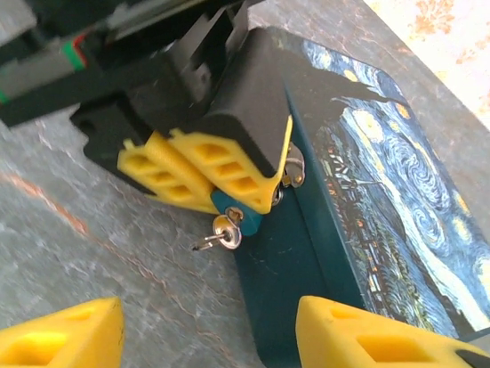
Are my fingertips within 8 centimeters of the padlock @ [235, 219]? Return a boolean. true
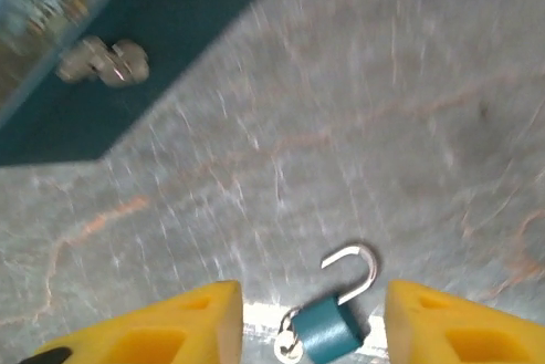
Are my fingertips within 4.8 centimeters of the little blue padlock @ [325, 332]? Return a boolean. false
